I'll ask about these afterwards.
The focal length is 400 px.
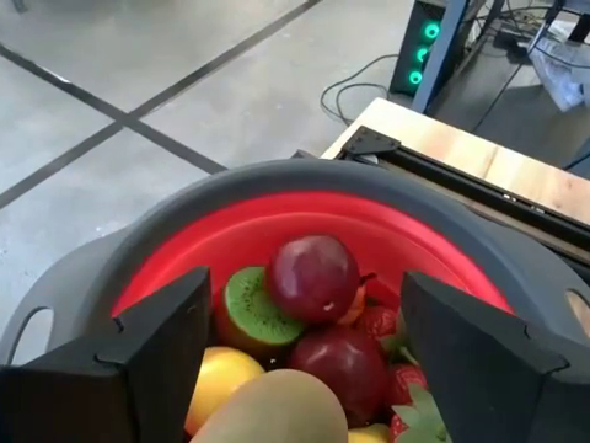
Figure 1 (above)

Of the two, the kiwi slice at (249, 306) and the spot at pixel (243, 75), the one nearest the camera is the kiwi slice at (249, 306).
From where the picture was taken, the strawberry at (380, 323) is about 0.20 m away.
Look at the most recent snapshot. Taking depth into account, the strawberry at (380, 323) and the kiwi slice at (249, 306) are 0.07 m apart.
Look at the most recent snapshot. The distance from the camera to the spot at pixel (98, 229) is 1.43 m.
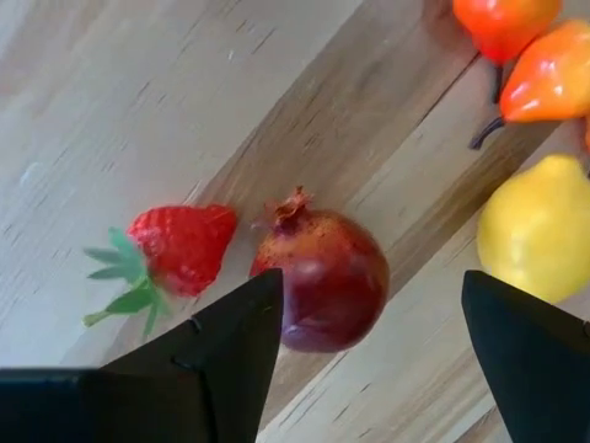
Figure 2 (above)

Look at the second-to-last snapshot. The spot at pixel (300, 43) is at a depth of 2.41 m.
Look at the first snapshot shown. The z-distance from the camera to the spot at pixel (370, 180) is 0.21 m.
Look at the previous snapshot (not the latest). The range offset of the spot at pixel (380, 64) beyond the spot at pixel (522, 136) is 0.65 m.
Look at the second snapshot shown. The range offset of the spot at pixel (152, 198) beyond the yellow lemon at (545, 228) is 0.02 m.
